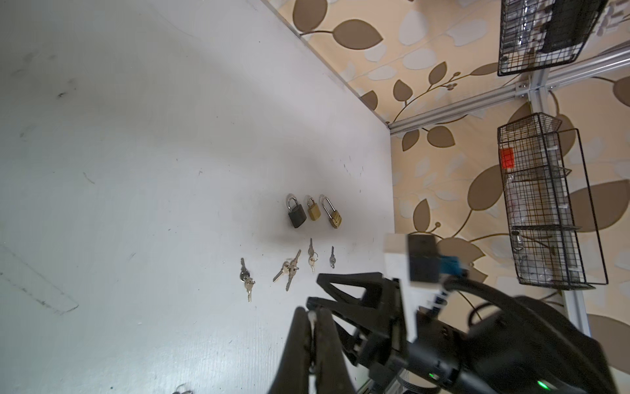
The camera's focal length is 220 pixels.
Work out how much farther the point at column 444, row 191 lies from the camera than the black padlock located at column 296, row 217 does. 36.2 cm
Work out how much farther the point at column 402, row 190 lies from the camera than the point at column 108, row 13 does. 61.4 cm
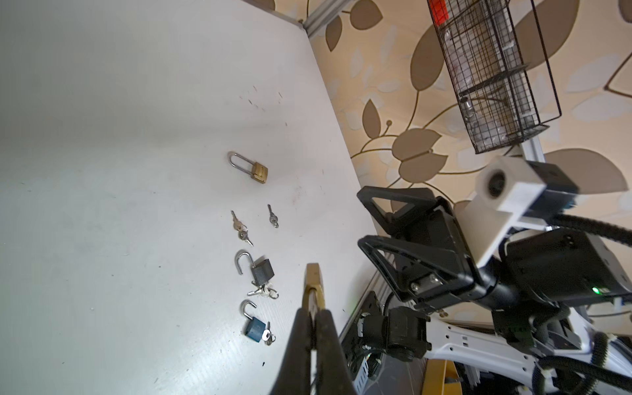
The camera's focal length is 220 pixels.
Work out how much farther the long lock located at column 251, row 167 lies from the camera than the point at column 104, row 97 does. 13.7 cm
